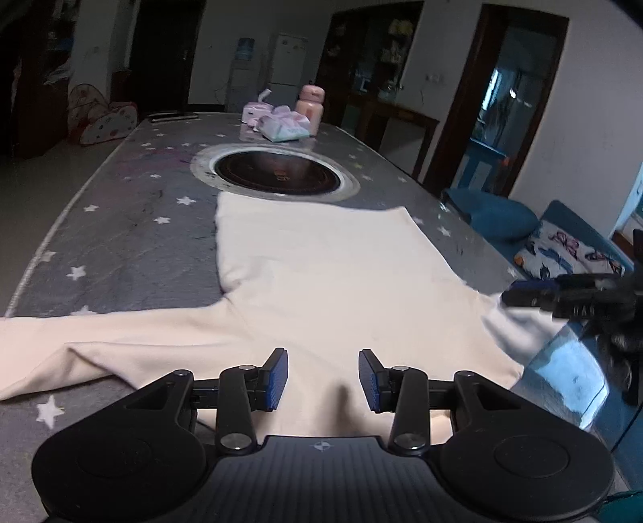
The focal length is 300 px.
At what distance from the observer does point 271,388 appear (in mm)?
102

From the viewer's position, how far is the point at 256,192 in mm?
416

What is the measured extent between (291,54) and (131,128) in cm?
250.7

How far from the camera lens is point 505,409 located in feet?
0.217

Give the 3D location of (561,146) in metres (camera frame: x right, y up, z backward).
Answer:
(1.490, 0.853, -1.275)

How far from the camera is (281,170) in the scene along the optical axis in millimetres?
517

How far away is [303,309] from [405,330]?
88mm

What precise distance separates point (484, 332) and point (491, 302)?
0.175 ft

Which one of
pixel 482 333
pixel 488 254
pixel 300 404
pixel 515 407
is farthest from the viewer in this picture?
pixel 488 254

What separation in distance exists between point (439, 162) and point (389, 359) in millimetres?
2549

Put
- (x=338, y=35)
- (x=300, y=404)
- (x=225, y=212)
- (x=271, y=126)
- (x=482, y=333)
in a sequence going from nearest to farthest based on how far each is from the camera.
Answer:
(x=300, y=404) → (x=482, y=333) → (x=225, y=212) → (x=271, y=126) → (x=338, y=35)

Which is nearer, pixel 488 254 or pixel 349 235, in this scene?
pixel 349 235

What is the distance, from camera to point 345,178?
0.542 m

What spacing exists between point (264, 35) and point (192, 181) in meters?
4.642

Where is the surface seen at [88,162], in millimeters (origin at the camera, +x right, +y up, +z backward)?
(-2168, 1110, -1941)

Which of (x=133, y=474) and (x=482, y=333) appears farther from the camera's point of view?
(x=482, y=333)

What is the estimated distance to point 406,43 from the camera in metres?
2.373

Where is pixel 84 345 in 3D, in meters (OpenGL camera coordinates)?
(-0.163, -0.043, -0.152)

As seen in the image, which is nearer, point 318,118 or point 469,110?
point 318,118

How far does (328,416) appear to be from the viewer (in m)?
0.174

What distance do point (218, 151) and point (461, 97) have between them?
2316 millimetres

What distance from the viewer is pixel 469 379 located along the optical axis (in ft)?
0.281

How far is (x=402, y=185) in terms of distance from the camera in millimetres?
581
